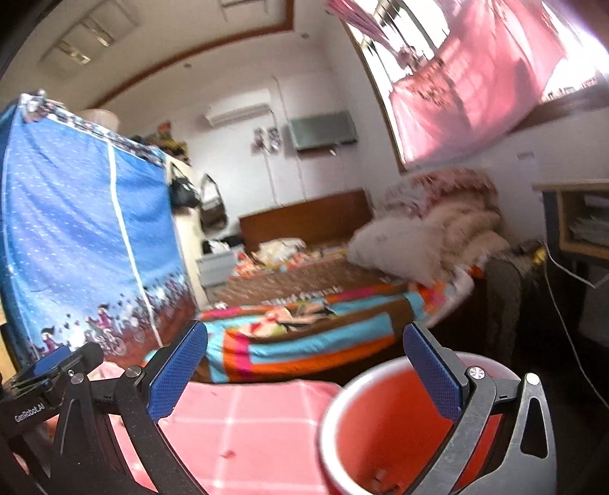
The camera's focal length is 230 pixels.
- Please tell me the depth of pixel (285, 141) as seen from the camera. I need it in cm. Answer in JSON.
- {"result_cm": 244.5}
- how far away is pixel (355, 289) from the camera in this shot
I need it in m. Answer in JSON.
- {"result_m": 0.991}
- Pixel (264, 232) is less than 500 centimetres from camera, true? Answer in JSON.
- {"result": true}
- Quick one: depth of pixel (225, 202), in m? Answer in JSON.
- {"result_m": 2.511}
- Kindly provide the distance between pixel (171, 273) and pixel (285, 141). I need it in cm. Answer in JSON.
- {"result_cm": 186.1}
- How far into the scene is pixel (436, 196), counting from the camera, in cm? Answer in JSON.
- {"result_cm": 82.9}
